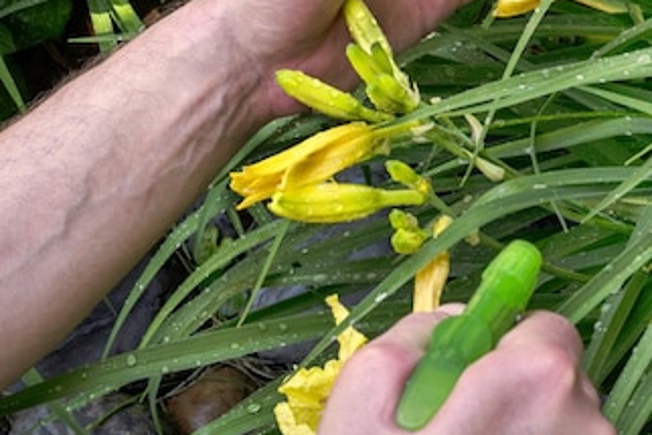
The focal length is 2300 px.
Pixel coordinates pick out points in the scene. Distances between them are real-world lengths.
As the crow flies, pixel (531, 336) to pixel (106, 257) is 29 centimeters.
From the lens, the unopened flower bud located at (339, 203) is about 88 centimeters away.
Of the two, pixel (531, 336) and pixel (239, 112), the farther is pixel (239, 112).
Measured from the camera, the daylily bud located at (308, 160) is 89 centimeters away.
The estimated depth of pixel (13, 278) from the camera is 99 centimeters.
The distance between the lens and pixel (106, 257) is 100 centimeters.
